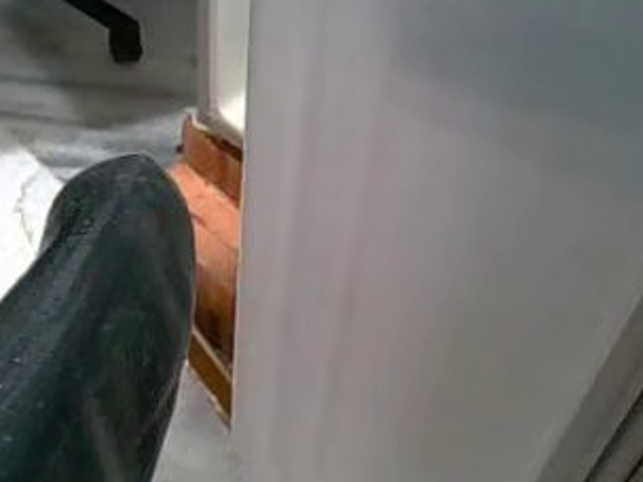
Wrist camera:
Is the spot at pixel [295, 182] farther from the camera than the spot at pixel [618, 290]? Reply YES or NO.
YES.
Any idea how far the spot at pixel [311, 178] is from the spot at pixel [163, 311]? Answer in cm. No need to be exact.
6 centimetres.
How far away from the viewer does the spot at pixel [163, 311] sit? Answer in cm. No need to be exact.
9 centimetres.
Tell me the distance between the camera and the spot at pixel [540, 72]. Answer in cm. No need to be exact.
10 centimetres.
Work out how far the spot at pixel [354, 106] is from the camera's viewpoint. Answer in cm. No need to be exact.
13 centimetres.
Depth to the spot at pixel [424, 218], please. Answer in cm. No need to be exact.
13 centimetres.
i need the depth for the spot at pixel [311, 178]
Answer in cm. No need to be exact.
15 centimetres.
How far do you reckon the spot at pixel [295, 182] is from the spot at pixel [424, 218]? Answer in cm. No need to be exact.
3 centimetres.
